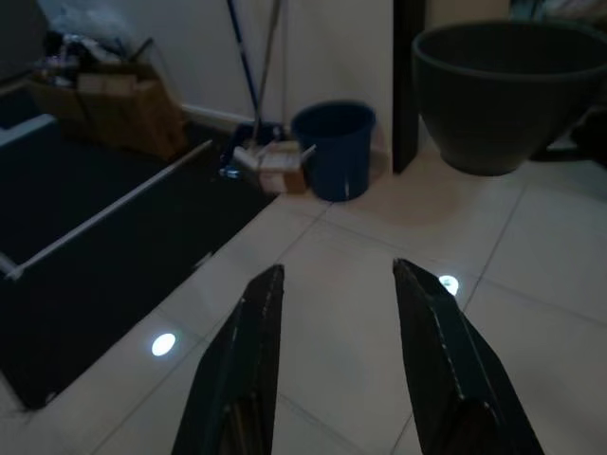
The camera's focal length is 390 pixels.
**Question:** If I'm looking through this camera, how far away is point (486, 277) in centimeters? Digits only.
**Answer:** 95.6

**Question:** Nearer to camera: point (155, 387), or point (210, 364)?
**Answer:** point (210, 364)

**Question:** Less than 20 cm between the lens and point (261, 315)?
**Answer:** Yes.

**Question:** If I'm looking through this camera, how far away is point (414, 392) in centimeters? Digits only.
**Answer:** 8.4

